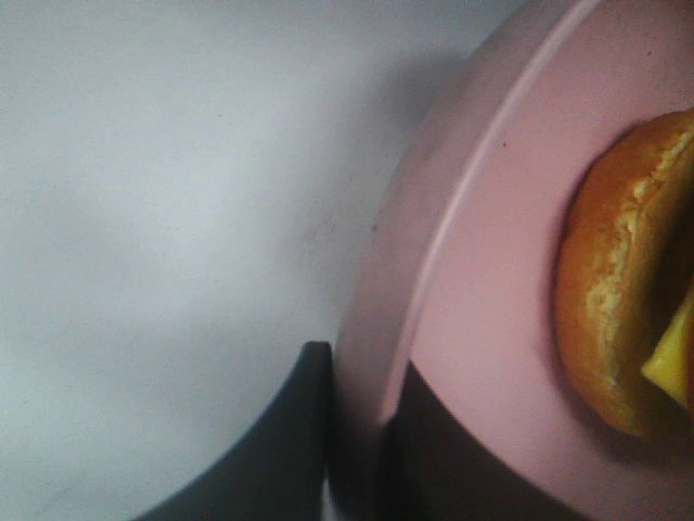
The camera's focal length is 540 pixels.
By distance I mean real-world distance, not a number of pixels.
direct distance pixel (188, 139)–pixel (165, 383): 3.4 inches.
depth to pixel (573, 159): 6.0 inches.
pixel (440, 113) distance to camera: 3.9 inches.
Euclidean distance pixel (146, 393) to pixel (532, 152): 5.9 inches.
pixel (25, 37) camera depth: 5.9 inches.
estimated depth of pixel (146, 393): 7.5 inches.
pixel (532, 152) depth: 5.6 inches.
